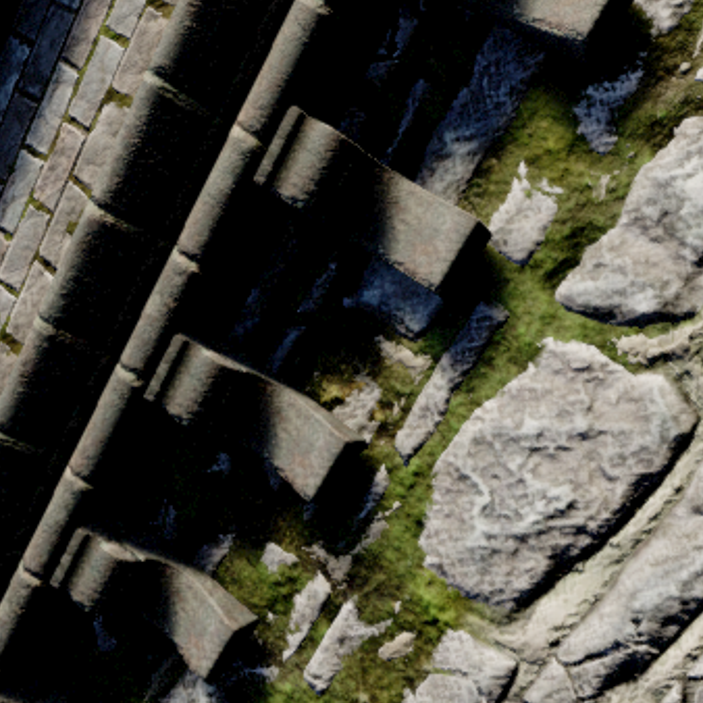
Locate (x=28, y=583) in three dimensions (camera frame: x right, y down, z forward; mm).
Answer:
(-1443, 1065, 3044)

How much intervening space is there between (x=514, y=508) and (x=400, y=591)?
2.04 feet

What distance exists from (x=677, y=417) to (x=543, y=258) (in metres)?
0.78

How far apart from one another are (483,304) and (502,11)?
3.54ft

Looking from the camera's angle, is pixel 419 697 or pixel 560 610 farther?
pixel 419 697

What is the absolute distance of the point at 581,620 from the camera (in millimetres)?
2417

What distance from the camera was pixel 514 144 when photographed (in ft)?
8.76

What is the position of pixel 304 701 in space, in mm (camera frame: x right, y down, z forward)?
(-206, 1599, 2881)

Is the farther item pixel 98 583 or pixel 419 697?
pixel 98 583

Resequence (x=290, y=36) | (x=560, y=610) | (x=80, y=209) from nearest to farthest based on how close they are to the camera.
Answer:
(x=560, y=610)
(x=290, y=36)
(x=80, y=209)

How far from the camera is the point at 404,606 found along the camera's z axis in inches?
107

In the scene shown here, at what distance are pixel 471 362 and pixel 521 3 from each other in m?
1.34

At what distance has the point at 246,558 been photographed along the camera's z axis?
3.05 m

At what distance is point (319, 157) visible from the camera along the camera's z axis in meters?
2.63

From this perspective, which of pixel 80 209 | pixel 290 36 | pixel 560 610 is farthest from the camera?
pixel 80 209

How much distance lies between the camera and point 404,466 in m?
2.76

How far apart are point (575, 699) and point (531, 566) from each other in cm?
55

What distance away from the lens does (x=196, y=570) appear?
123 inches

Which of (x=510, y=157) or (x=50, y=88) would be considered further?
(x=50, y=88)

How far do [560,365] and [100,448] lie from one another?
6.39 feet

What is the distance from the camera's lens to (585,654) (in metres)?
2.40

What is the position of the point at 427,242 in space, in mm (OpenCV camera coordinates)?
(308, -406, 2631)

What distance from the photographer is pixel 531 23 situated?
2.56 meters
